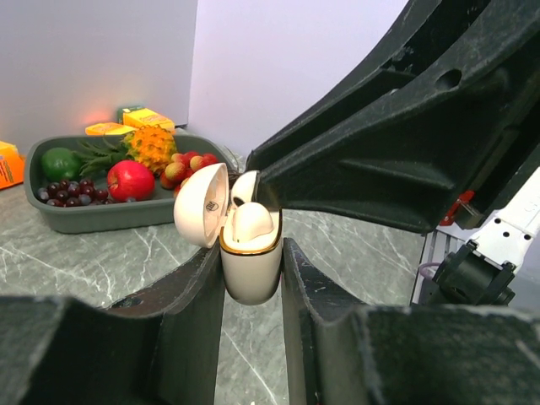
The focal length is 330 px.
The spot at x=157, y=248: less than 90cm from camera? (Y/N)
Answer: Y
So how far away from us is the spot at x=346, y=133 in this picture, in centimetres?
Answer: 12.0
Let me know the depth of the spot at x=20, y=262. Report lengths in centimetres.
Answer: 45.6
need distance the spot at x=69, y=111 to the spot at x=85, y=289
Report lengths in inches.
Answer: 17.3
